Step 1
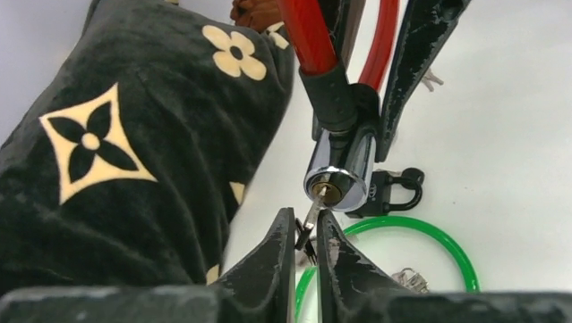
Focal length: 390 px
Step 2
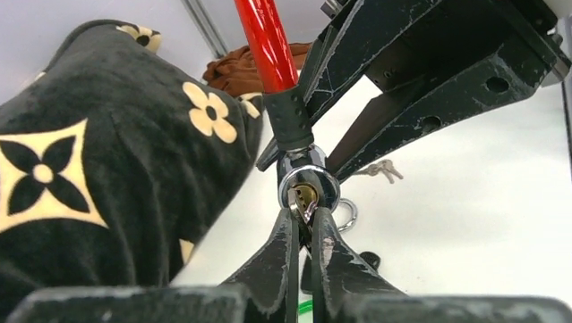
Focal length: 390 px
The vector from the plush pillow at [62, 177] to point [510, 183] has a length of 535 millimeters.
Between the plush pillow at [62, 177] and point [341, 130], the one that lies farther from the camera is point [341, 130].
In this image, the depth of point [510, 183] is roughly 459 millimeters.
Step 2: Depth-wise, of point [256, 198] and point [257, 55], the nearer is point [257, 55].
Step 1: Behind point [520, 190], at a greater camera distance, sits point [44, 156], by 115 millimeters.
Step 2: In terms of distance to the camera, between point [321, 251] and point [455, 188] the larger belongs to point [455, 188].
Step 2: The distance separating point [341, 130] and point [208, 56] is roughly 492 millimeters.
